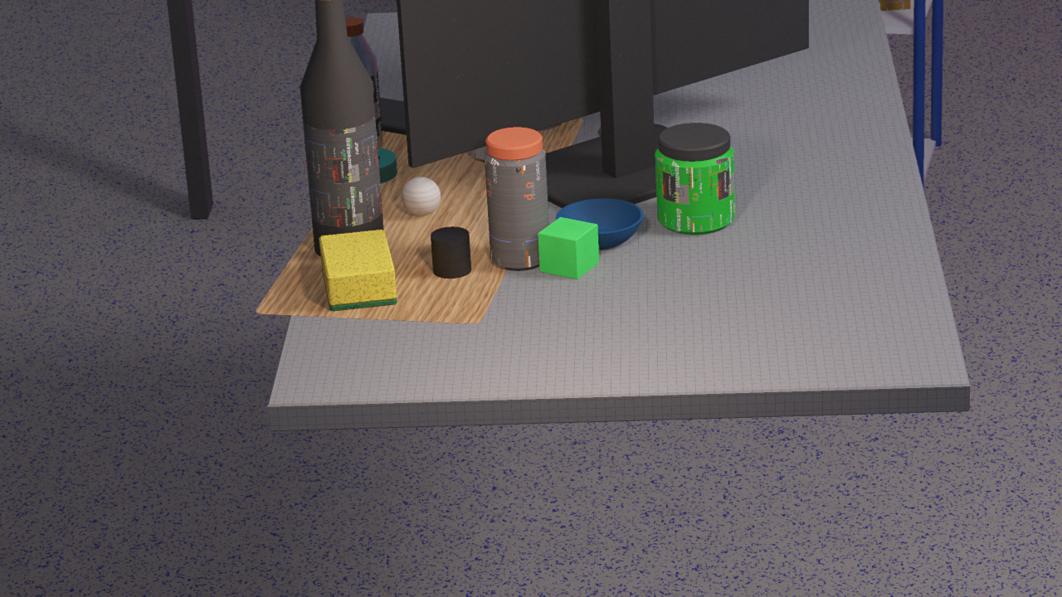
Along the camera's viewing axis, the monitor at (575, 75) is 3.09m out.
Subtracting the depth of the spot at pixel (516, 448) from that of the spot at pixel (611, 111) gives -1.09m.
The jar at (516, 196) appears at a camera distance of 2.91m.
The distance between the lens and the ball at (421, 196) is 3.07m.
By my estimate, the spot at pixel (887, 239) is 2.98m from the camera.
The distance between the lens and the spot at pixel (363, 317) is 2.87m.
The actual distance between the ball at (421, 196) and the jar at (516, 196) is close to 0.19m.
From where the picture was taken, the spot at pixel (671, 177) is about 2.99m away.
